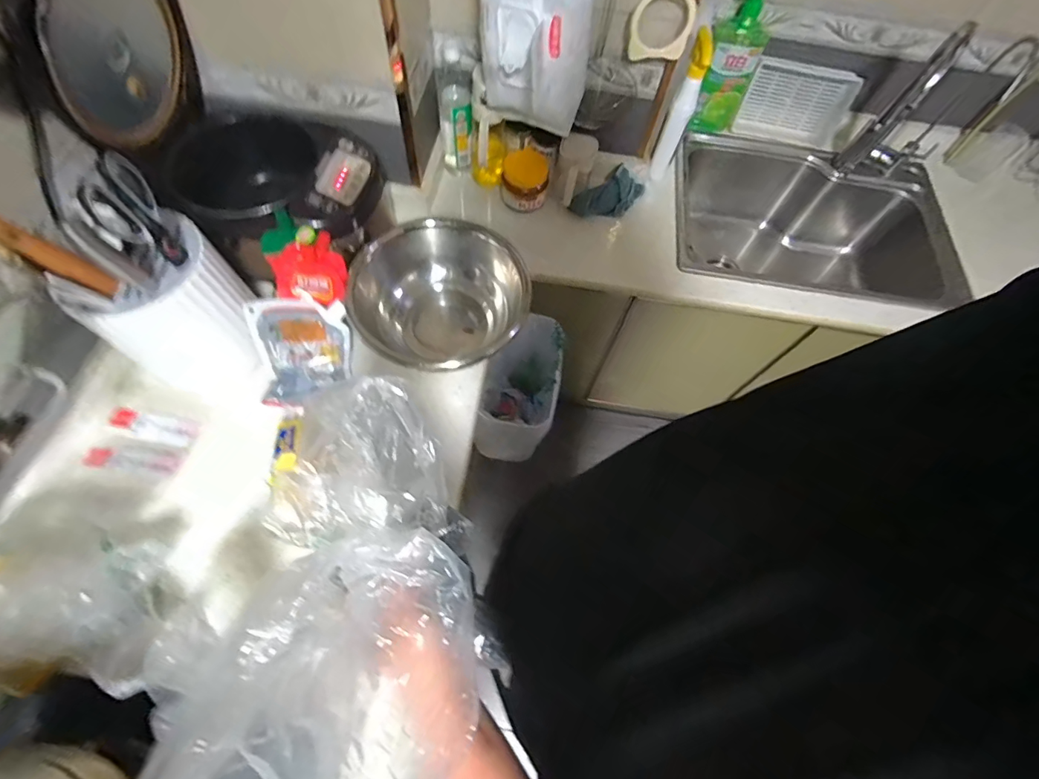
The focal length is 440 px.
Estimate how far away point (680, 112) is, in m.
0.837
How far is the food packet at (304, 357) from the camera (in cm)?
70.4
